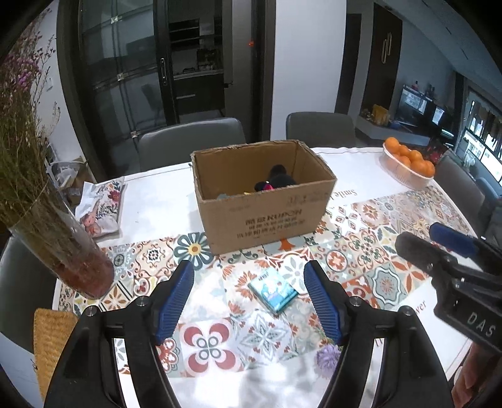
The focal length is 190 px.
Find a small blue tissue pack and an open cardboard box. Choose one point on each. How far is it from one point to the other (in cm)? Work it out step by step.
Small blue tissue pack: at (273, 292), depth ≈ 29.6 cm
Open cardboard box: at (264, 201), depth ≈ 29.1 cm
Difference in the image plane ≈ 14.8 cm
Depth difference = 29.6 − 29.1 = 0.5 cm
Straight-line distance = √(difference in the image plane² + depth difference²) = √(14.8² + 0.5²) = 14.8 cm
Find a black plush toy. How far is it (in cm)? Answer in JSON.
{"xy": [278, 180], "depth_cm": 40.3}
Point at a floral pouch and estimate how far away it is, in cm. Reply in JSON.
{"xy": [100, 207], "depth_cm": 38.9}
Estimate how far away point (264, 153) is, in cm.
39.5
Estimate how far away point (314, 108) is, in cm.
136.6
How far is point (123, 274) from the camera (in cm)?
33.4
